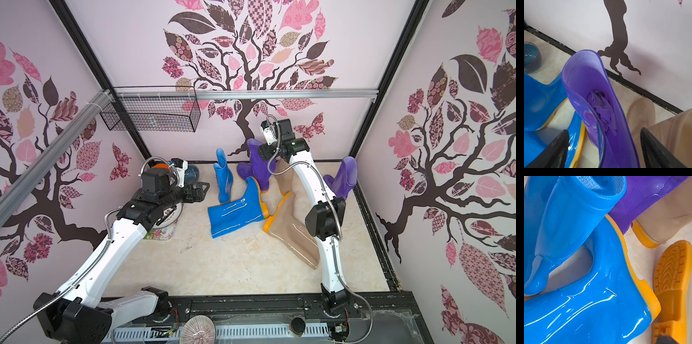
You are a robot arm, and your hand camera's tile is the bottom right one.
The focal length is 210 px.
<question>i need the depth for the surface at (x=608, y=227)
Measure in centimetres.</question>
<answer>39.7cm or so.</answer>
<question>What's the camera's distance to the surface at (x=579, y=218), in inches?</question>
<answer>About 7.0in from the camera.</answer>
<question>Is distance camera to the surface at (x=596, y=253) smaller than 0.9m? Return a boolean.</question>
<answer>True</answer>
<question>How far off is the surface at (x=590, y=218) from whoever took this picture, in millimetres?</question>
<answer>Estimated at 176mm.</answer>
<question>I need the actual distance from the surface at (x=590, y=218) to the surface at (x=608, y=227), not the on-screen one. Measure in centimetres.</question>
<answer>Around 22.3cm, point to point.</answer>
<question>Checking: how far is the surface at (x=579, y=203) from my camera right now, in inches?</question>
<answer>Around 6.5in.</answer>
